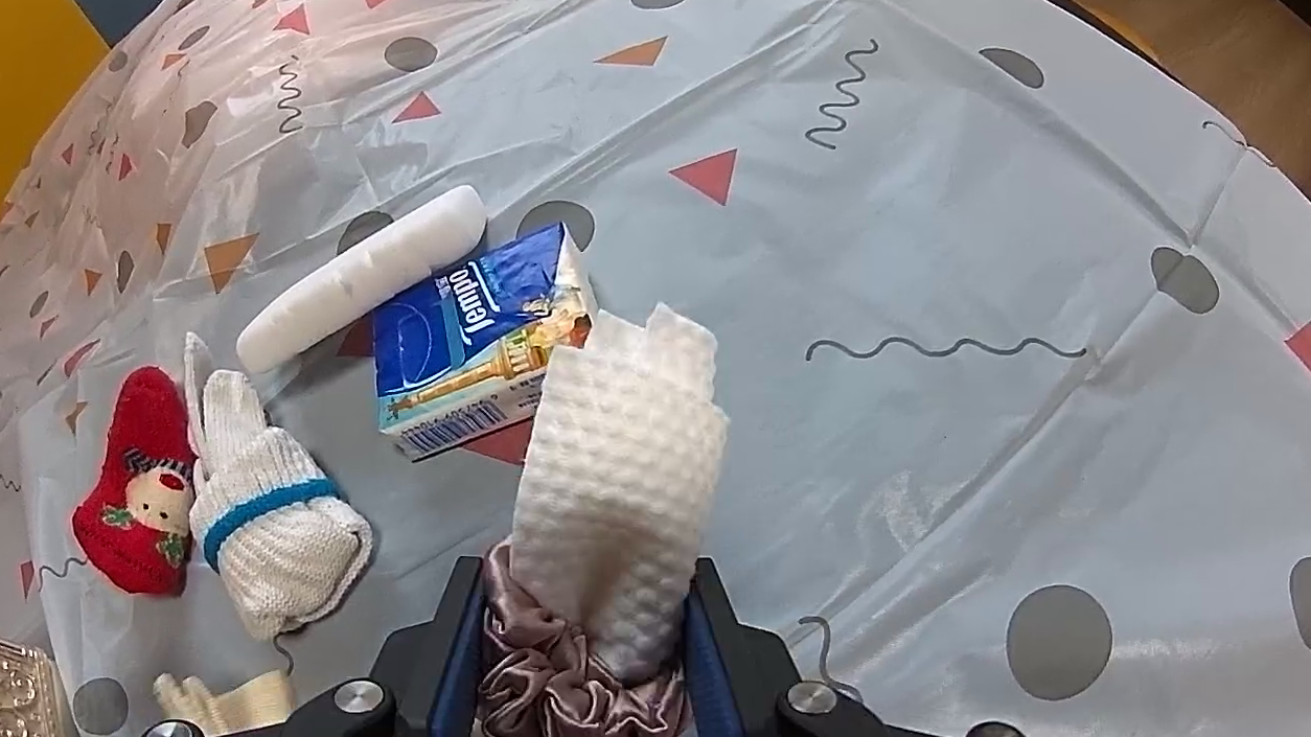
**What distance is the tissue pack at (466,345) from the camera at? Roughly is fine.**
19 centimetres

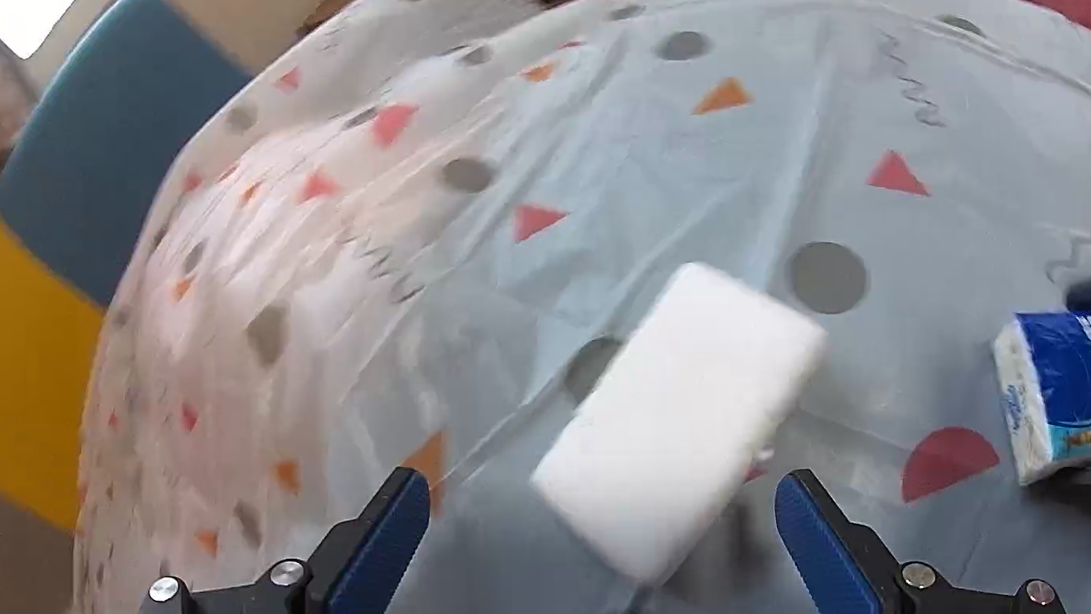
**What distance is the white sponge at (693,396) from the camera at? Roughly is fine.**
14 centimetres

